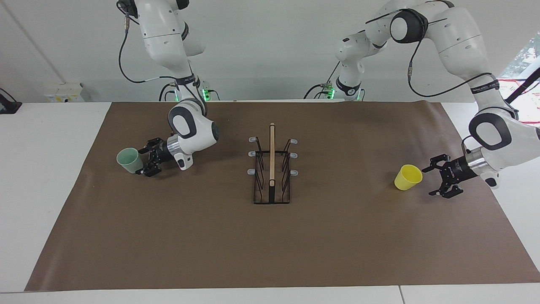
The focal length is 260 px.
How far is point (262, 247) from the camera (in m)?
0.855
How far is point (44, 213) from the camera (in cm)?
90.2
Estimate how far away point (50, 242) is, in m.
0.843
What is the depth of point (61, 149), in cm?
106.1
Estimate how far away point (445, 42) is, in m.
0.761
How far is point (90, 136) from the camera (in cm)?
110.2
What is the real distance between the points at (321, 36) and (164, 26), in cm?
117.8
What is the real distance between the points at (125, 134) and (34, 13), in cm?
105.7
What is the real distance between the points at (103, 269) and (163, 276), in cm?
18.9
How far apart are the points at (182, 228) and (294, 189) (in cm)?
41.8
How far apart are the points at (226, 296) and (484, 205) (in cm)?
96.9
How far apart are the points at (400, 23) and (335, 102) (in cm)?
47.5
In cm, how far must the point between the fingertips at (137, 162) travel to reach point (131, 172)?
4.3
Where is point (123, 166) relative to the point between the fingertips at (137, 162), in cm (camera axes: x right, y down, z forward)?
-5.7, 1.5, 0.4
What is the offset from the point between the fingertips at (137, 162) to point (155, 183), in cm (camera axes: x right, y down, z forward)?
7.0, 7.7, -0.2
